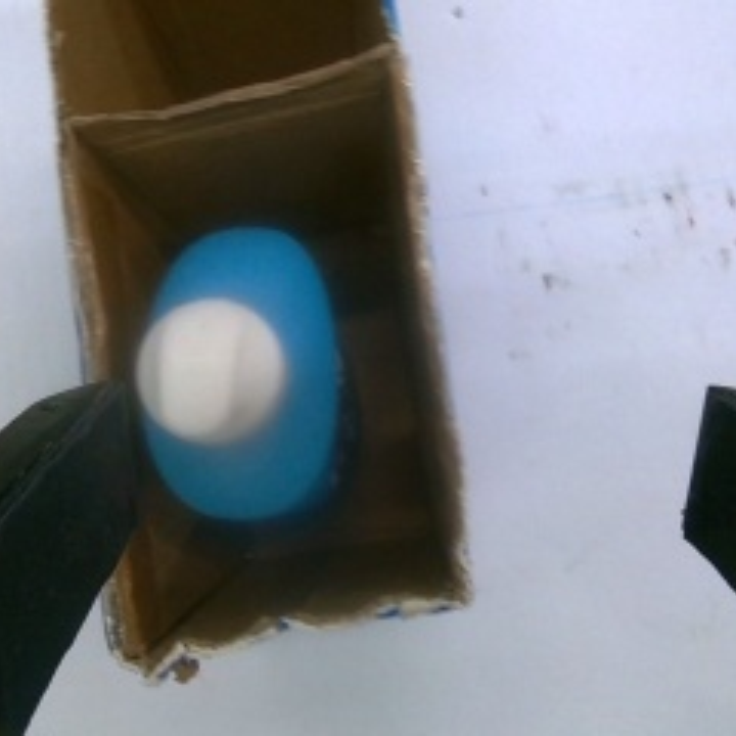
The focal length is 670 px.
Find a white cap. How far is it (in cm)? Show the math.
Location: (213, 360)
Endpoints: (159, 423), (263, 319)
Apparent size = sqrt((263 - 159)^2 + (423 - 319)^2) = 147 px
Physical size: about 3.2 cm
Distance = focal length * physical size / apparent size = 670 * 3.2 / 147 = 14.6 cm
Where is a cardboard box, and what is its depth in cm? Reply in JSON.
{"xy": [237, 118], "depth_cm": 19.5}
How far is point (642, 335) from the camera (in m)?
0.334
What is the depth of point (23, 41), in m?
0.385
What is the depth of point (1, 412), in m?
0.363
